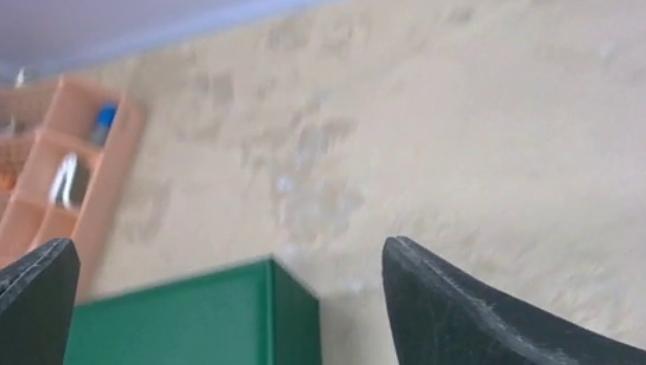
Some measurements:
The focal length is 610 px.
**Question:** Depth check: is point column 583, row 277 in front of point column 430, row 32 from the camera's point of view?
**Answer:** yes

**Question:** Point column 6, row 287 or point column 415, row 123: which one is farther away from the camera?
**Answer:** point column 415, row 123

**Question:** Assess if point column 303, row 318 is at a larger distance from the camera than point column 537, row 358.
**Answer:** yes

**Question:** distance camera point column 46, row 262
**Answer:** 11.7 centimeters

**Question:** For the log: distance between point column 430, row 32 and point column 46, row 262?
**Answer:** 55.3 centimeters

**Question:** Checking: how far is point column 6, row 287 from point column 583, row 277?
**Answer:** 42.5 centimeters

